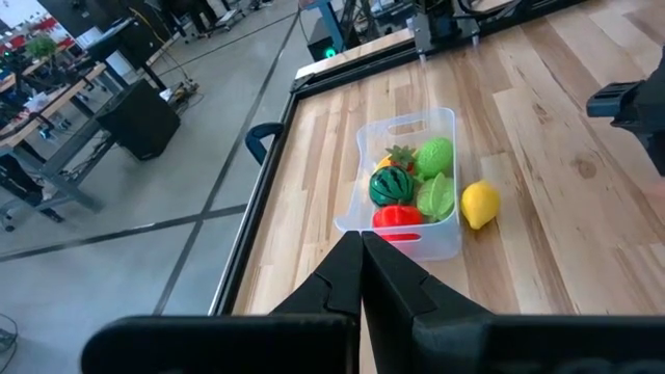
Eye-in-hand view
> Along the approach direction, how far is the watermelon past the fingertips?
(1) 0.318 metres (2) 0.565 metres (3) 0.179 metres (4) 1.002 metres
(1)
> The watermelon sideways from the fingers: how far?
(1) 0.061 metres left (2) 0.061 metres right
(2)
